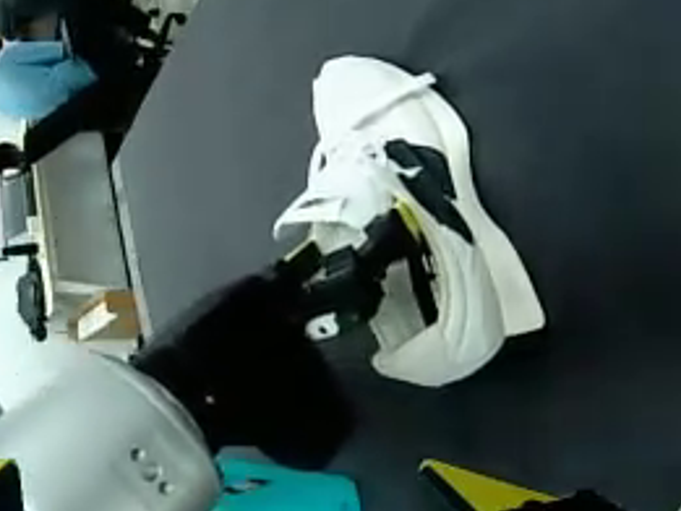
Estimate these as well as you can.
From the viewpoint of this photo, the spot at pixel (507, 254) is 39.2 centimeters away.
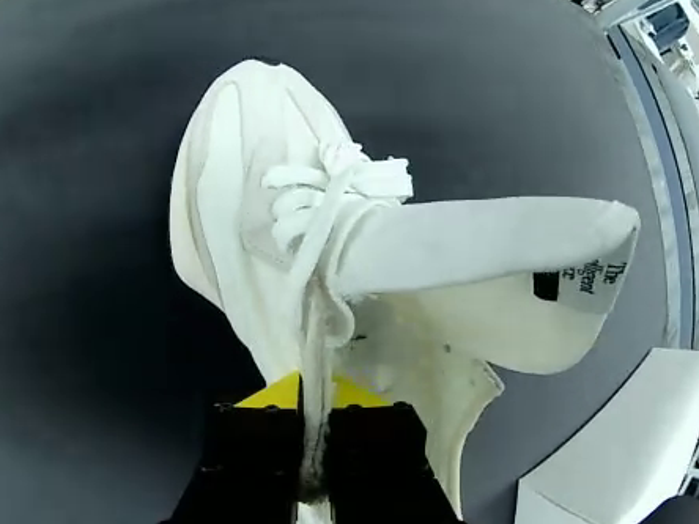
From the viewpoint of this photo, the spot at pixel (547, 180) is 29.5 centimeters away.
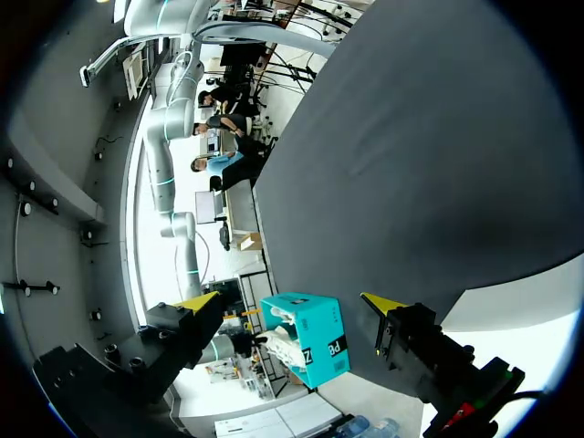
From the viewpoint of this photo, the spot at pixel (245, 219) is 367.5 centimeters away.
